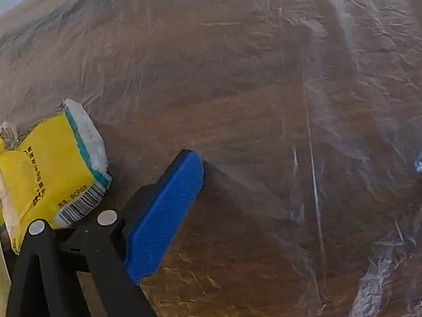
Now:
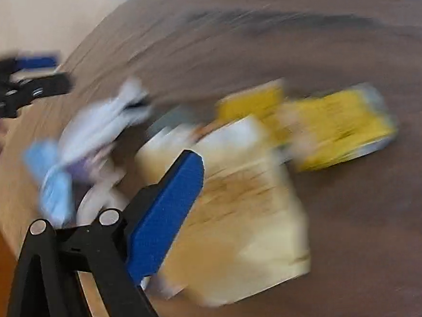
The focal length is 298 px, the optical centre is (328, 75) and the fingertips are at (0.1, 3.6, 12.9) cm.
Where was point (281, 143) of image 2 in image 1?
[0, 223]
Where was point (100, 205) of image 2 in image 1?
out of view
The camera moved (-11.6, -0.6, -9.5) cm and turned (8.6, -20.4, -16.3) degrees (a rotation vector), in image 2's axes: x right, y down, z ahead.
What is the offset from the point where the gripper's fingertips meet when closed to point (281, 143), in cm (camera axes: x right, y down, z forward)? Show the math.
Match in image 1: (0, 223)
Lens distortion: too large to triangulate
Depth by eye ≈ 20.5 cm
Right of the camera = (x − centre x) × depth / focal length = (281 − 328) × 20.5 / 298 = -3.2 cm
Down from the camera = (y − centre y) × depth / focal length = (143 − 75) × 20.5 / 298 = 4.7 cm
Offset = (right, down, depth) − fingertips = (-3.2, 4.7, 20.5) − (0.1, 3.6, 12.9) = (-3.3, 1.1, 7.6) cm
Is that point where the fingertips would close? no
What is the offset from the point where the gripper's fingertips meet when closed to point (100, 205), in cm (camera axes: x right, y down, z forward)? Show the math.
Match in image 1: out of view, so can't triangulate
Depth by eye ≈ 17.8 cm
Right of the camera ≈ -19.2 cm
Down from the camera ≈ 11.0 cm
Offset = (right, down, depth) − fingertips = (-19.2, 11.0, 17.8) − (0.1, 3.6, 12.9) = (-19.3, 7.4, 4.9) cm
Is that point where the fingertips would close? no
